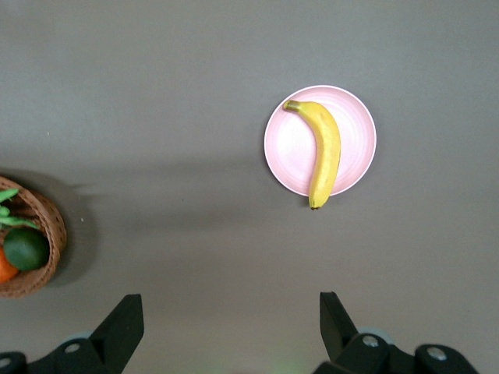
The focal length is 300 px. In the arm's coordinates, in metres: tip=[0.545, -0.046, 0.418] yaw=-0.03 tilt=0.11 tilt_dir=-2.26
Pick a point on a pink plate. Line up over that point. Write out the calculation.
Pink plate: pixel (290, 142)
Where the gripper would land: (257, 175)
Gap right in the picture ≈ 0.060 m
Gap up in the picture ≈ 0.063 m
Picture right, in the arm's axes = (cos(yaw), sin(yaw)) = (cos(-0.03), sin(-0.03)) = (1.000, -0.030)
Picture up, in the arm's axes = (-sin(yaw), cos(yaw)) = (0.030, 1.000)
Move = gap right × picture right + gap up × picture up = 0.060 × (1.000, -0.030) + 0.063 × (0.030, 1.000) = (0.062, 0.061) m
Goal = tip + move = (0.545, -0.046) + (0.062, 0.061) = (0.607, 0.015) m
Length of the move = √(0.062² + 0.061²) = 0.087 m
Lined up before the move (within 0.02 m)? 0.087 ≥ 0.02, so no
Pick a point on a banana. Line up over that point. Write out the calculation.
Banana: pixel (317, 117)
Where the gripper would land: (257, 175)
Gap right in the picture ≈ 0.103 m
Gap up in the picture ≈ 0.106 m
Picture right, in the arm's axes = (cos(yaw), sin(yaw)) = (cos(-0.03), sin(-0.03)) = (1.000, -0.030)
Picture up, in the arm's axes = (-sin(yaw), cos(yaw)) = (0.030, 1.000)
Move = gap right × picture right + gap up × picture up = 0.103 × (1.000, -0.030) + 0.106 × (0.030, 1.000) = (0.106, 0.103) m
Goal = tip + move = (0.545, -0.046) + (0.106, 0.103) = (0.651, 0.057) m
Length of the move = √(0.106² + 0.103²) = 0.148 m
Lined up before the move (within 0.02 m)? 0.148 ≥ 0.02, so no
